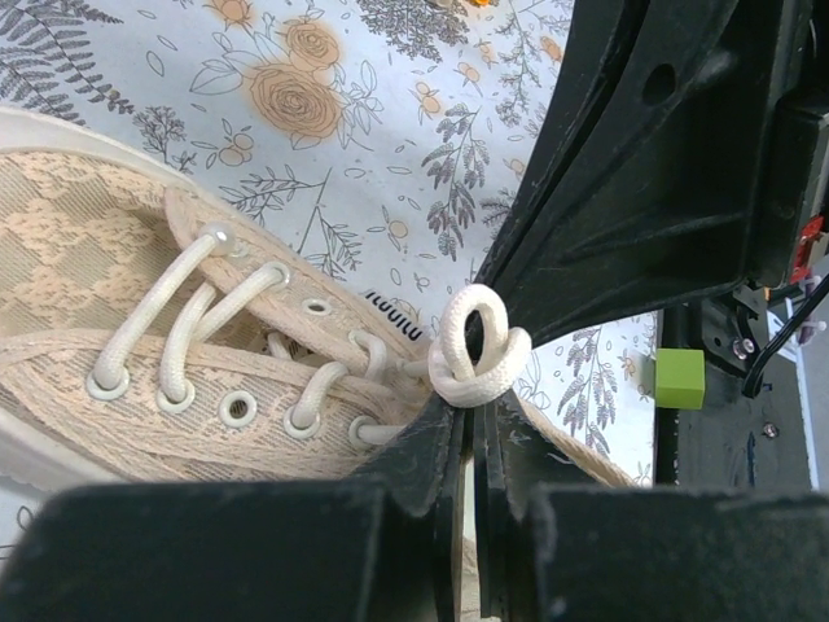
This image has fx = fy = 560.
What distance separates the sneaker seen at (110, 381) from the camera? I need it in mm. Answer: ~130 mm.
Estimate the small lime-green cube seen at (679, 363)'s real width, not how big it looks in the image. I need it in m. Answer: ~0.025 m.
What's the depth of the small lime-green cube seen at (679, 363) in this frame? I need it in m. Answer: ~0.308 m.
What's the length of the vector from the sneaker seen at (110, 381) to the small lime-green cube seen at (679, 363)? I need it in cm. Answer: ~26.5 cm.
